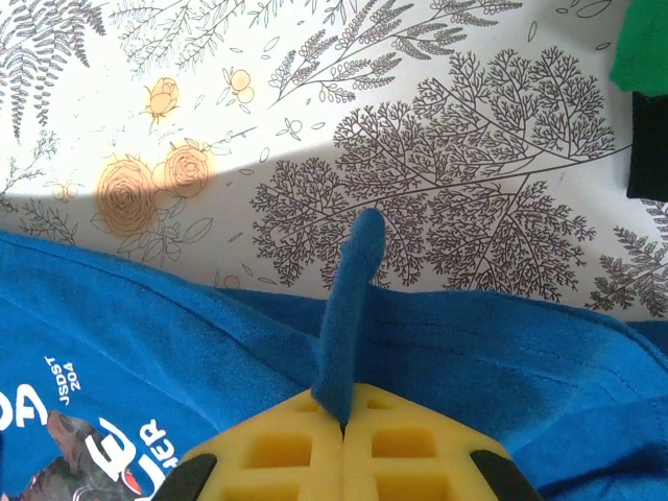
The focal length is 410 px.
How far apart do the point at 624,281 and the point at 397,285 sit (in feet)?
0.286

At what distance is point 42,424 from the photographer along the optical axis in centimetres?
25.0

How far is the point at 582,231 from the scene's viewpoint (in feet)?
0.513

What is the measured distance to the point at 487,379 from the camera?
0.493 ft

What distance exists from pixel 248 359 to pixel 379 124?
0.364ft

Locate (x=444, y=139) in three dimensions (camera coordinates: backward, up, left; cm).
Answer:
(-16.8, 4.6, -4.4)

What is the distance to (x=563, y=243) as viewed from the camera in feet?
0.521

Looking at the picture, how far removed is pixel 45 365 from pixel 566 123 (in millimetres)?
302

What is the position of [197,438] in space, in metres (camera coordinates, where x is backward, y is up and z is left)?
(-0.213, -0.099, 0.073)

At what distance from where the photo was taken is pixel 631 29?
0.105m

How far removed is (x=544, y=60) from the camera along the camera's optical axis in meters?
0.155

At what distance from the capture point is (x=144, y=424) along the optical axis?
223 millimetres

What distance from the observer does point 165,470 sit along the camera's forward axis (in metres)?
0.223

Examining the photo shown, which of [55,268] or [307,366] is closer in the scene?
[307,366]

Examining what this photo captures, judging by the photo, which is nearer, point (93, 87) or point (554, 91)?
point (554, 91)

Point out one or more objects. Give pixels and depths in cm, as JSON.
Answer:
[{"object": "blue t-shirt", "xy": [501, 365], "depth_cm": 15.1}]

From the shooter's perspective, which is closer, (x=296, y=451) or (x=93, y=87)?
(x=296, y=451)

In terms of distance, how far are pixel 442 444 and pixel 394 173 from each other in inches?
5.02
